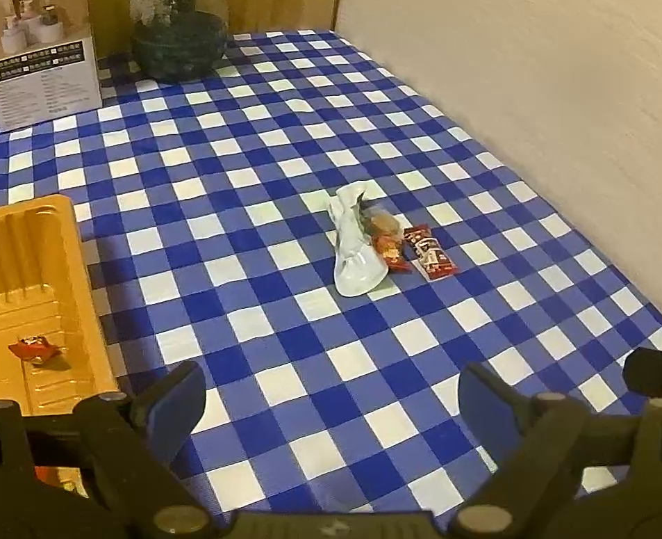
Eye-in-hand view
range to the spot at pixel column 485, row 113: 57.3 centimeters
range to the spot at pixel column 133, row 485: 6.9 centimeters
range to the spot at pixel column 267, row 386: 33.9 centimeters
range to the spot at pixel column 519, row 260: 45.8 centimeters
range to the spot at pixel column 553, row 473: 7.0 centimeters
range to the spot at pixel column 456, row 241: 46.5 centimeters
